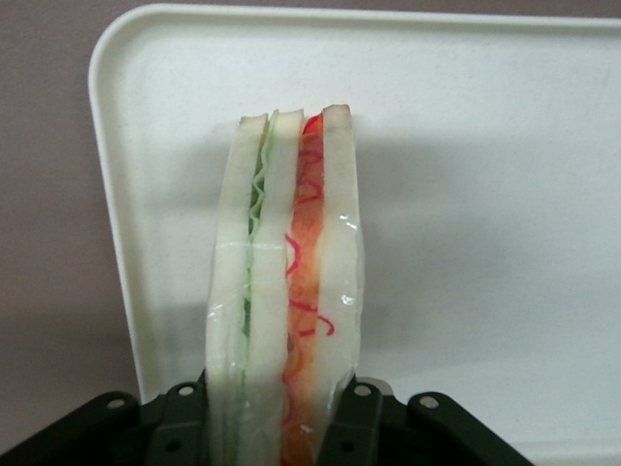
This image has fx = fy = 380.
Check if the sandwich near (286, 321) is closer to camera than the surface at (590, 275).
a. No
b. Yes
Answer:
b
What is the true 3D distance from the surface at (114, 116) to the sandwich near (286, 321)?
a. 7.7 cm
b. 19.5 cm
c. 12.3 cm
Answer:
c
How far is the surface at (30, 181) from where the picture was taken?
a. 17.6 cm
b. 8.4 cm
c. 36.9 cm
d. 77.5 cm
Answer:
a
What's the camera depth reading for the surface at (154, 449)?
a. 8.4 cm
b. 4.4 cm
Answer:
a
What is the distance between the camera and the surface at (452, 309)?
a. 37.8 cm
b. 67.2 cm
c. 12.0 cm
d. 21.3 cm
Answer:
d
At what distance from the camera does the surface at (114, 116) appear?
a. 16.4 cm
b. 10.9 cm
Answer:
a
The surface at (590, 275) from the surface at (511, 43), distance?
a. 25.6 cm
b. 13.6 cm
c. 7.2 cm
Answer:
b
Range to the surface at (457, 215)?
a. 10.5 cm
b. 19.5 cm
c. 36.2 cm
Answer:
b
